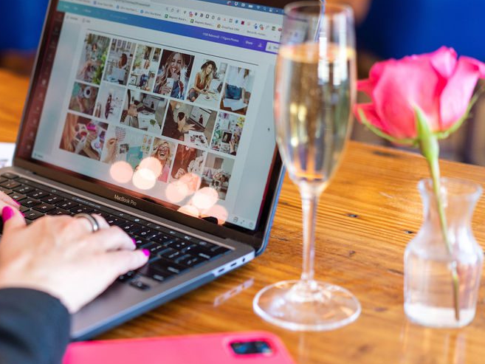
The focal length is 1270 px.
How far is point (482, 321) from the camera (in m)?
0.869
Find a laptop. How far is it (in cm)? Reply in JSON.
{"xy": [153, 156], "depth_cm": 102.6}
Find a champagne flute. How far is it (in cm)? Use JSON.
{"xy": [313, 150], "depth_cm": 83.6}
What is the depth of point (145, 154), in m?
1.032
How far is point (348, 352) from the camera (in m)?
0.837
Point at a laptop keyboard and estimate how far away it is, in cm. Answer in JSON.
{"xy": [140, 229], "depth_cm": 98.5}
